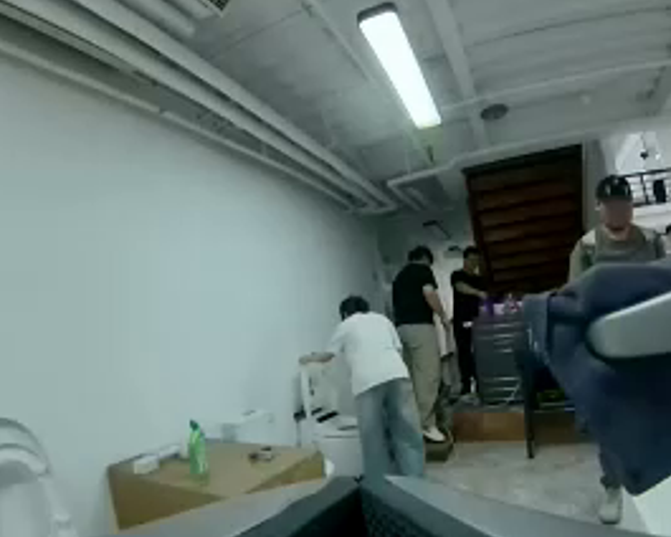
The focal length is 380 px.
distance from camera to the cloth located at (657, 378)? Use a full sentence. Relative to the camera, the cloth located at (657, 378) sits at a depth of 0.15 m.
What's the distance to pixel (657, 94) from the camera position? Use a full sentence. Measured from the camera, pixel (657, 94) is 2.47 m away.
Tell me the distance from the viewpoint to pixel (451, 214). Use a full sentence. Relative to the camera, pixel (451, 214) sits at a depth of 4.87 m.
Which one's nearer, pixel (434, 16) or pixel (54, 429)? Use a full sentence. Depth-wise, of pixel (434, 16) and pixel (54, 429), the nearer is pixel (54, 429).
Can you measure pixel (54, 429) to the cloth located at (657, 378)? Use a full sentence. The segment joining pixel (54, 429) and the cloth located at (657, 378) has a length of 1.83 m.
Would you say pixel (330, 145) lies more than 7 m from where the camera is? no
